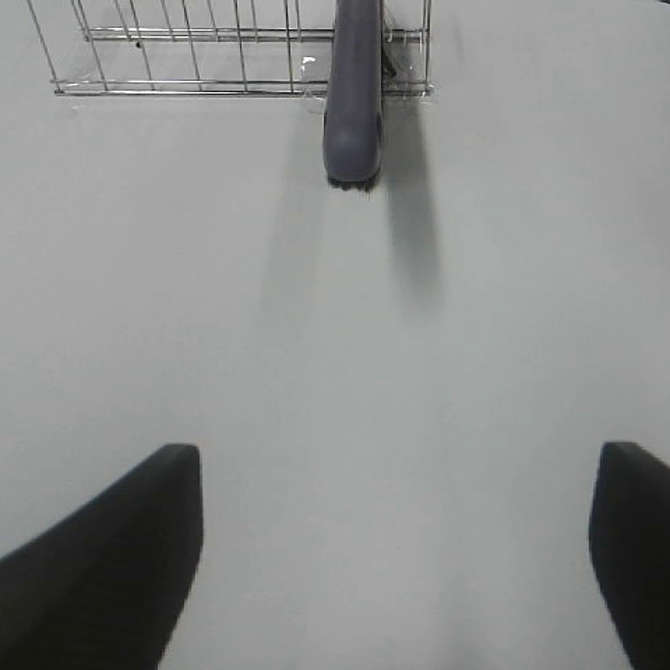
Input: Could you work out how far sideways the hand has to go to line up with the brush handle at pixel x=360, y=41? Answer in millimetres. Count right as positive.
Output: -15
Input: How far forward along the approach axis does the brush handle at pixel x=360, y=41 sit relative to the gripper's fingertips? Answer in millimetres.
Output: 372
